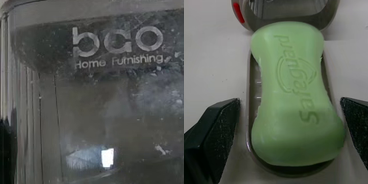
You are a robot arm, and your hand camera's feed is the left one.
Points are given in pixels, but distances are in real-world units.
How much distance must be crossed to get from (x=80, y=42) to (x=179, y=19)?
0.078 ft

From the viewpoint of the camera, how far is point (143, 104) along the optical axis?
80 mm

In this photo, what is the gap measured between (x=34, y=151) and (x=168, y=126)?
0.102 feet

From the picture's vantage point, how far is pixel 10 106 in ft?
0.29

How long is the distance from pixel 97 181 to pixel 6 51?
40mm

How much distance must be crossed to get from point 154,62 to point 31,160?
36 mm

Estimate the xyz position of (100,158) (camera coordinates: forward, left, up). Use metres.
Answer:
(0.079, -0.002, -0.015)

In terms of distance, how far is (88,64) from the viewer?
83mm

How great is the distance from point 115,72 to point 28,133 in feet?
0.08

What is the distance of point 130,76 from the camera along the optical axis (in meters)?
0.08

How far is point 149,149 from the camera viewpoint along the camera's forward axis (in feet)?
0.26

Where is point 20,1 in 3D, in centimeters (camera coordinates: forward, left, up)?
(8.9, 1.8, 2.3)

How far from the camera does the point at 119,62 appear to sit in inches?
3.23

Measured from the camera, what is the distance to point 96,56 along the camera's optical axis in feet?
0.27

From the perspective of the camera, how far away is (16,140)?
8.4 centimetres

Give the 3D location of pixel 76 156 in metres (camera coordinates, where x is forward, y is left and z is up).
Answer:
(0.080, 0.003, -0.015)

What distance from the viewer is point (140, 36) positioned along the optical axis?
0.08 m

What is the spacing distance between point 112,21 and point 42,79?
22 mm
